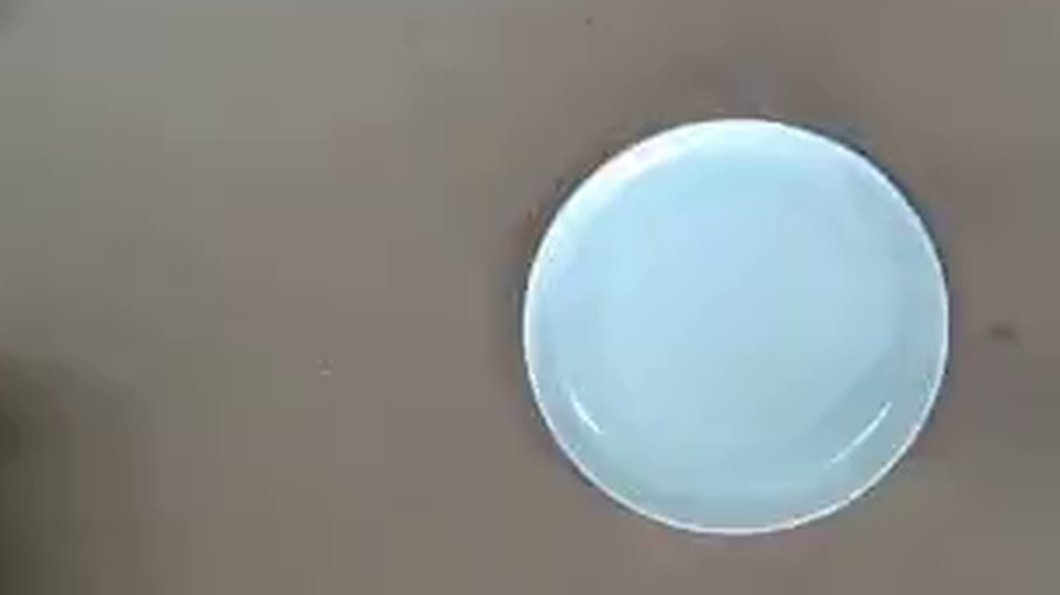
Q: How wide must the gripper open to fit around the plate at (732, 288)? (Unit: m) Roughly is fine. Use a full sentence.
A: In reality, the plate at (732, 288) is 0.18 m wide.
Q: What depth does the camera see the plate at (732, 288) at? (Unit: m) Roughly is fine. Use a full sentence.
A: The camera is separated from the plate at (732, 288) by 0.60 m.
